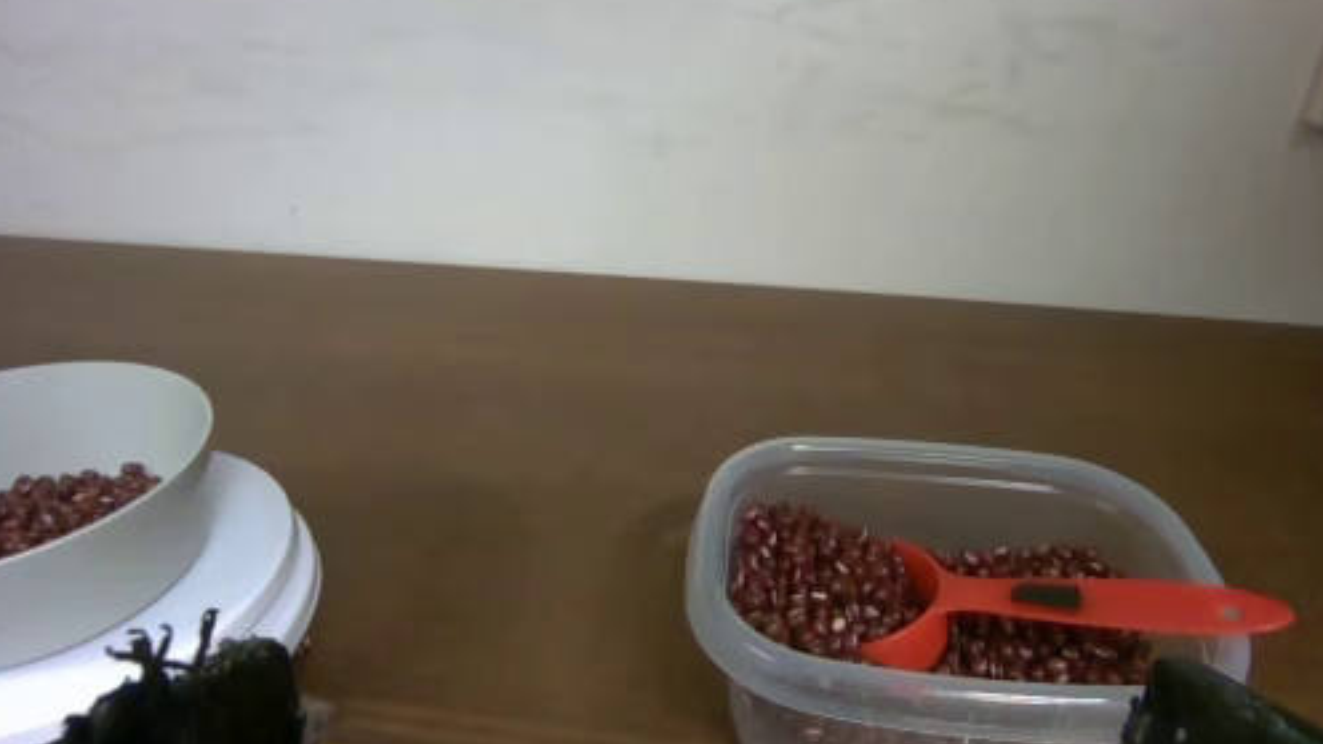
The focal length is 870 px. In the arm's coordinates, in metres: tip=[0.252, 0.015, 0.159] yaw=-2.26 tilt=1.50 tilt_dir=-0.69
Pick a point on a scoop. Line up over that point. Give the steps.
Scoop: pixel (1164, 606)
Going straight down, the gripper lands: below the image
Error right in the image ~ 0.130 m
Error up in the image ~ 0.121 m
Image right, in the arm's axes = (cos(yaw), sin(yaw)) = (cos(-2.26), sin(-2.26)) = (-0.636, -0.772)
Image up, in the arm's axes = (-sin(yaw), cos(yaw)) = (0.772, -0.636)
Move = error right * image right + error up * image up = 0.130 * (-0.636, -0.772) + 0.121 * (0.772, -0.636) = (0.011, -0.177) m
New position = tip + move = (0.252, 0.015) + (0.011, -0.177) = (0.263, -0.162) m
Distance to move = sqrt(0.011**2 + (-0.177)**2) = 0.177 m
Lined up already (within 0.02 m)? 0.177 >= 0.02, so no
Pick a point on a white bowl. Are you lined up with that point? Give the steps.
White bowl: pixel (68, 417)
Going straight down, the gripper lands: below the image
Error right in the image ~ -0.240 m
Error up in the image ~ 0.202 m
Image right, in the arm's axes = (cos(yaw), sin(yaw)) = (cos(-2.26), sin(-2.26)) = (-0.636, -0.772)
Image up, in the arm's axes = (-sin(yaw), cos(yaw)) = (0.772, -0.636)
Move = error right * image right + error up * image up = -0.240 * (-0.636, -0.772) + 0.202 * (0.772, -0.636) = (0.309, 0.057) m
New position = tip + move = (0.252, 0.015) + (0.309, 0.057) = (0.561, 0.072) m
Distance to move = sqrt(0.309**2 + 0.057**2) = 0.314 m
Lined up (within 0.02 m)? 0.314 >= 0.02, so no
